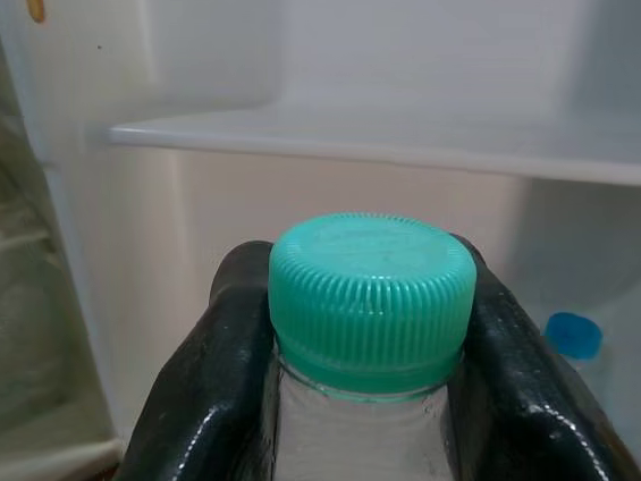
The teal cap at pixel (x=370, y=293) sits 2.3 inches from the camera.
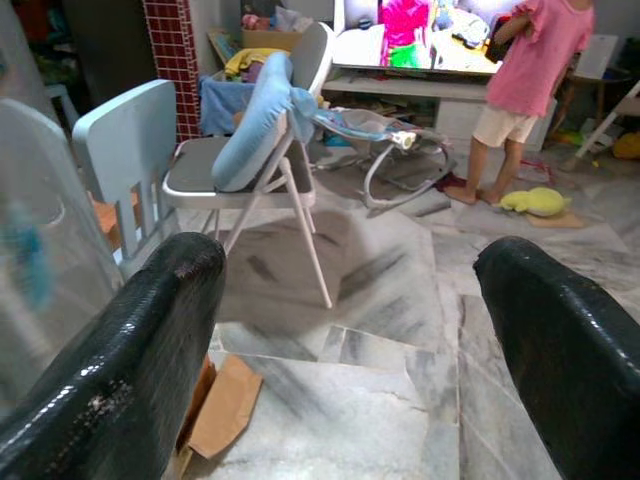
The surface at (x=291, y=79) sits 40.8 inches from the camera.
